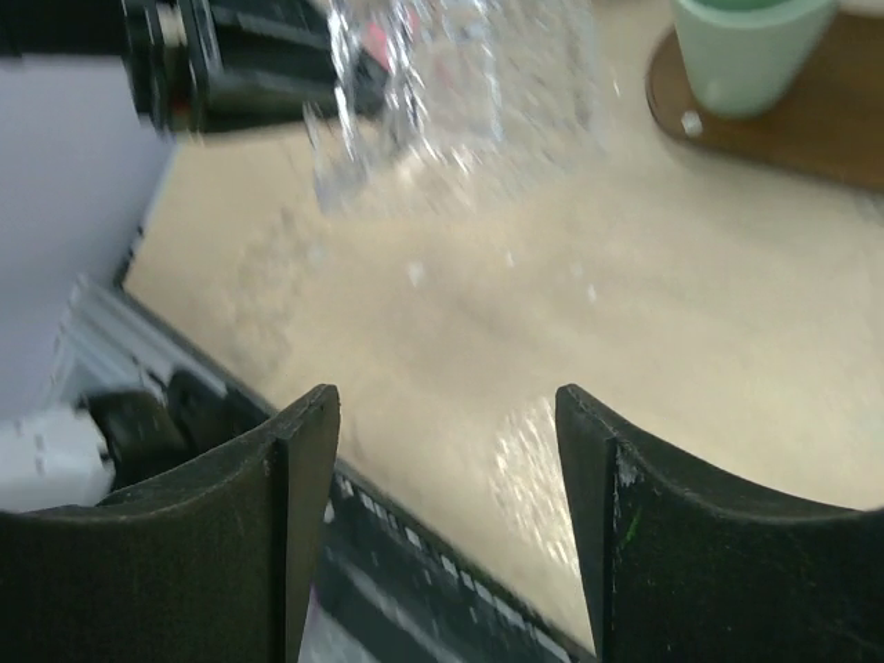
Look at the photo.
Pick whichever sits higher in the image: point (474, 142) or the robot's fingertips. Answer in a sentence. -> In the image, point (474, 142) appears higher than the robot's fingertips.
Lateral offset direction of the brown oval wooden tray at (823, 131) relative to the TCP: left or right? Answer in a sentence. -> The side of the gripper that the brown oval wooden tray is on is the right.
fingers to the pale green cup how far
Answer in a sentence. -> From the fingertips, the distance to the pale green cup comes to 240 millimeters.
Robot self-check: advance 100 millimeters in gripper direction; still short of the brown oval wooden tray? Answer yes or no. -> Yes
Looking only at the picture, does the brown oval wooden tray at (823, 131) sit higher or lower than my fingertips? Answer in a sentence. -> The brown oval wooden tray at (823, 131) is higher in the picture.
